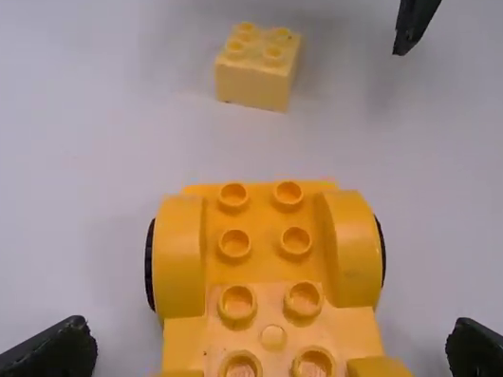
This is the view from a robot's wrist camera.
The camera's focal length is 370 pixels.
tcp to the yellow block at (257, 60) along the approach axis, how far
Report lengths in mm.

95 mm

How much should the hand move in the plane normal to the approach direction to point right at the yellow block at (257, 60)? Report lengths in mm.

5 mm to the left, 59 mm up

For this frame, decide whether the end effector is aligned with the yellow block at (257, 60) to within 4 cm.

No

